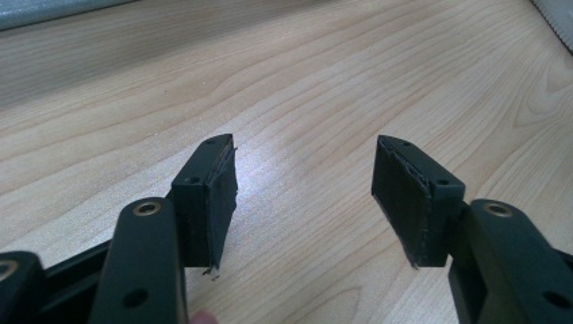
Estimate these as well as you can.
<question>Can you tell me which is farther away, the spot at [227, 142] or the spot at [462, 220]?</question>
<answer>The spot at [227, 142]</answer>
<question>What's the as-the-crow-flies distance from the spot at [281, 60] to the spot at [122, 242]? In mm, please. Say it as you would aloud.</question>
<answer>One hundred forty-eight millimetres</answer>
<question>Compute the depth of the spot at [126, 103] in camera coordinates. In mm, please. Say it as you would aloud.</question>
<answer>One hundred forty-two millimetres</answer>
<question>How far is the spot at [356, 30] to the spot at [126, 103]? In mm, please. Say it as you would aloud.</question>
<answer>One hundred sixty-three millimetres</answer>
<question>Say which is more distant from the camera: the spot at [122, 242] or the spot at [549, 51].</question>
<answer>The spot at [549, 51]</answer>
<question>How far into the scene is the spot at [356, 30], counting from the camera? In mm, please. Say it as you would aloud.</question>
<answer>Two hundred fourteen millimetres</answer>
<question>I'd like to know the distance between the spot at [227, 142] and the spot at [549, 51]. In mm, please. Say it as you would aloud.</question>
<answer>Three hundred forty millimetres</answer>
